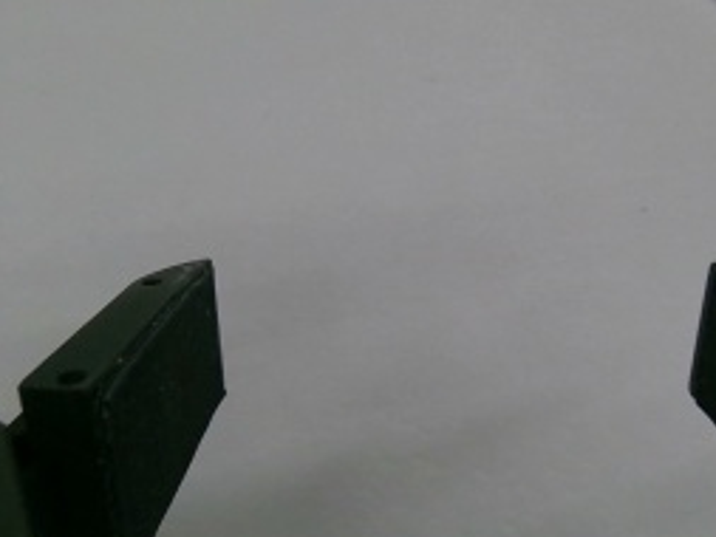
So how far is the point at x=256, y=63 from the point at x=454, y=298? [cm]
Roughly 11.2 cm
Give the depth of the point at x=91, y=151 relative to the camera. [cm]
Roughly 19.0 cm
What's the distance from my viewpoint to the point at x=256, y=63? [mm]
Roughly 214 mm
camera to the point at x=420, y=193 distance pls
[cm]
Roughly 18.0 cm
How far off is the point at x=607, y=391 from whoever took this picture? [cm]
Roughly 14.4 cm
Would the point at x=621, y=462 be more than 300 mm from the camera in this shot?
No
